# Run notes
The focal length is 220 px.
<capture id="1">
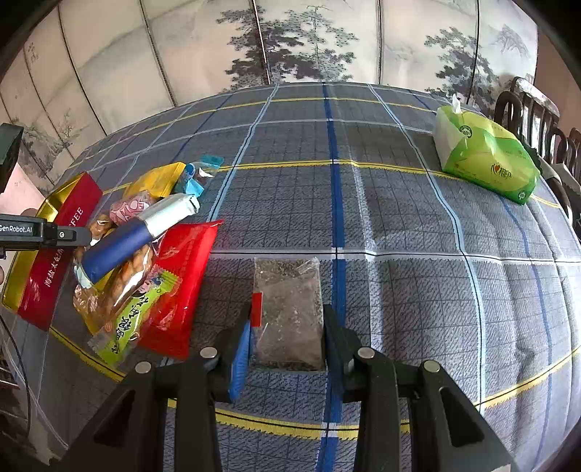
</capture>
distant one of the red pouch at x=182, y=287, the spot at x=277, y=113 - The spot at x=277, y=113.
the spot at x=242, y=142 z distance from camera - 25.3 centimetres.
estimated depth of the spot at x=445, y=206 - 16.0 centimetres.
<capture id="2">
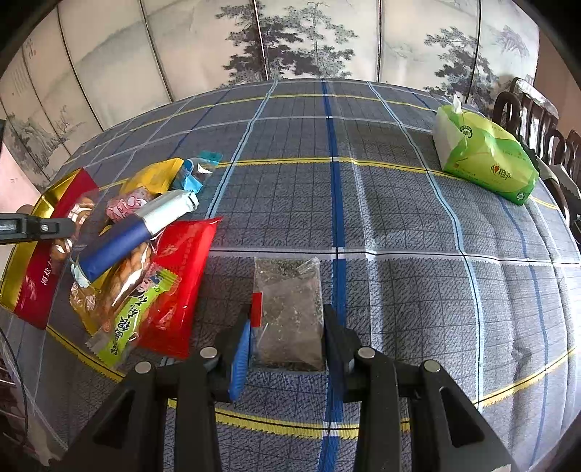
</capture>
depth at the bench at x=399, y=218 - 15.7 centimetres.
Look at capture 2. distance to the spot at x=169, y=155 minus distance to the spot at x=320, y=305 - 15.1 centimetres.
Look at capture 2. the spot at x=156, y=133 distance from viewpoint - 31.8 centimetres.
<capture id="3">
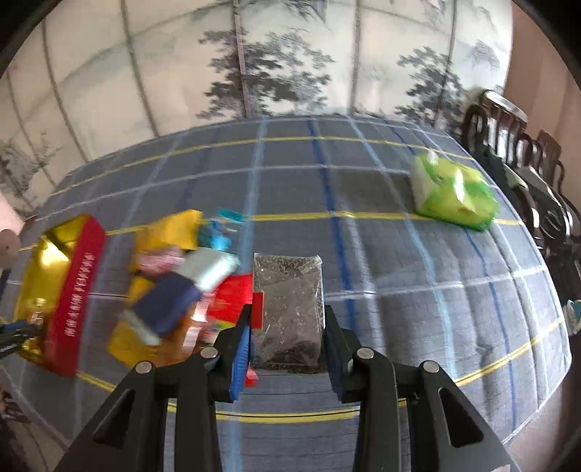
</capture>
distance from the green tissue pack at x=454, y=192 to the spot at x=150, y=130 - 120.8 centimetres.
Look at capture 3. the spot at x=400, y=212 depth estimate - 27.0 centimetres.
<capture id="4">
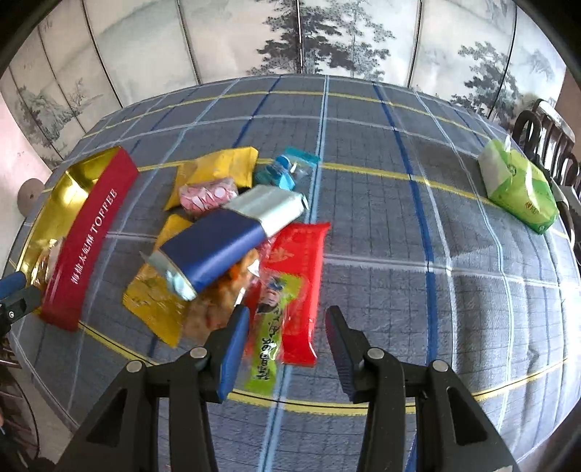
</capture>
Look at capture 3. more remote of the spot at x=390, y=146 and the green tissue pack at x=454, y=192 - The spot at x=390, y=146.
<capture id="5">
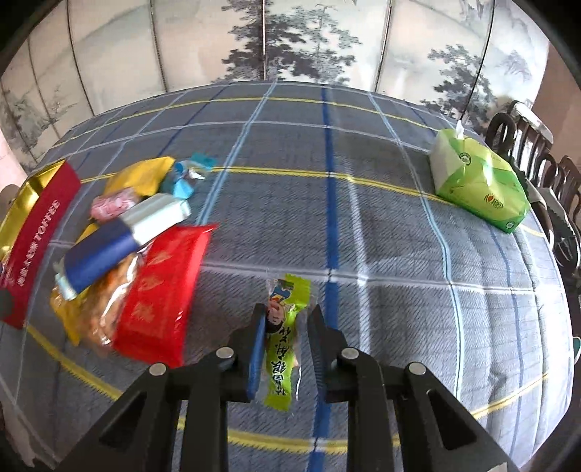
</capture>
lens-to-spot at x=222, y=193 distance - 19.0 centimetres.
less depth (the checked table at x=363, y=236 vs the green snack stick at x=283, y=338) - The green snack stick.
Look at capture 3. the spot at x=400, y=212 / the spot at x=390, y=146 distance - 20.2 centimetres.
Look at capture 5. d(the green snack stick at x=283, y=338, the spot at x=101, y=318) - 11.3 centimetres.
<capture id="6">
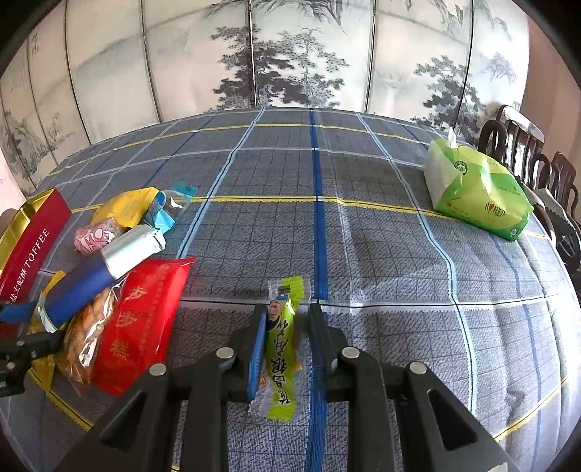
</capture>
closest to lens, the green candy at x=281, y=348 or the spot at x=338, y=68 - The green candy at x=281, y=348.
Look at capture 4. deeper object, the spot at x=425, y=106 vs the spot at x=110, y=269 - The spot at x=425, y=106.
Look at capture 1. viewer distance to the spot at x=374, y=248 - 14.6 centimetres.
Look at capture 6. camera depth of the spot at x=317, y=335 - 8.7 centimetres.
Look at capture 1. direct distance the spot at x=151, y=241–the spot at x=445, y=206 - 24.4 centimetres.
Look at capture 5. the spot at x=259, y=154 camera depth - 22.2 centimetres.
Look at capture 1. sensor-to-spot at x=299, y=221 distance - 16.8 centimetres.
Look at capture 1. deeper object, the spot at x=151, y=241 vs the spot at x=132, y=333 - The spot at x=151, y=241.
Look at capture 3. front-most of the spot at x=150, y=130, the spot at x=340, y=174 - The spot at x=340, y=174.
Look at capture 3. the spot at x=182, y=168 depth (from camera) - 35.6 centimetres.
